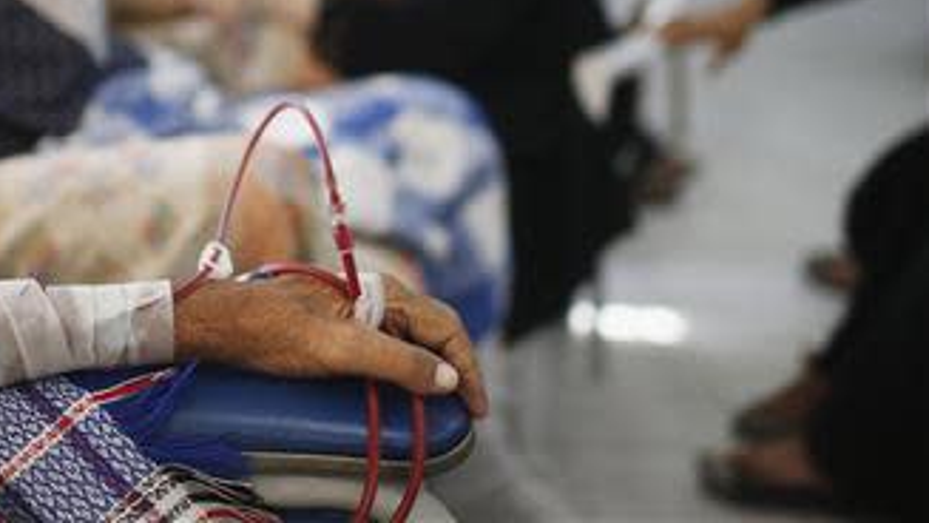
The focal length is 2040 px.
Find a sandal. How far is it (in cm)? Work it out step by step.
Pixel: (782, 407)
Edges: (737, 436), (825, 379)
Apparent size = sqrt((825 - 737)^2 + (436 - 379)^2) = 105 px
True size ≈ 17.0 cm
Depth = focal length * true size / apparent size = 2040 * 17.0 / 105 = 330.3 cm
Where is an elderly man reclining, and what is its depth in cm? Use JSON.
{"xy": [46, 15], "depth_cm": 260.3}
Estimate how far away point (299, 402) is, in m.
1.859
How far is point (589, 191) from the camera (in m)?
3.188
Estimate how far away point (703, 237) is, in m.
4.257
